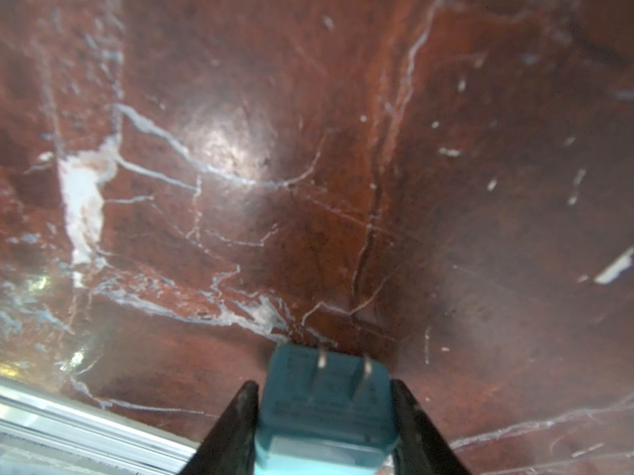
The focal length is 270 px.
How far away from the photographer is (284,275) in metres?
0.079

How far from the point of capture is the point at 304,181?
0.209 feet

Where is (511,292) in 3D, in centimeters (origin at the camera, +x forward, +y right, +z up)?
(7.6, 5.6, -1.5)

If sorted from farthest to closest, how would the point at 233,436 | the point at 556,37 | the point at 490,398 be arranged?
the point at 490,398 → the point at 233,436 → the point at 556,37

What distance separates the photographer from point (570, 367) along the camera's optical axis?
0.299 feet

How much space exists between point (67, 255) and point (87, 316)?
0.088 ft

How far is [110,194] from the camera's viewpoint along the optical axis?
0.069m

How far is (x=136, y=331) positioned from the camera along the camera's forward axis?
0.321 ft

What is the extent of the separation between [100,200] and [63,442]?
0.173m

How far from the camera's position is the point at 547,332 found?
0.083m

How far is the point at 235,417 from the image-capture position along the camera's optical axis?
0.074 metres

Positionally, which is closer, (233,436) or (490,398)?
(233,436)

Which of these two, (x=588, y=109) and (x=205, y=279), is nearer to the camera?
(x=588, y=109)

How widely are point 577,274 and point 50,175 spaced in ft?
0.457

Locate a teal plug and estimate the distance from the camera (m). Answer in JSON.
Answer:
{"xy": [325, 407], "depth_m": 0.079}

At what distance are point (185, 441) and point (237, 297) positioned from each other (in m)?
0.114

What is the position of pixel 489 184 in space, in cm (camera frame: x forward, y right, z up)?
(6.1, 3.9, 1.1)

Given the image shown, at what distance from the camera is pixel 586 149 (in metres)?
0.055
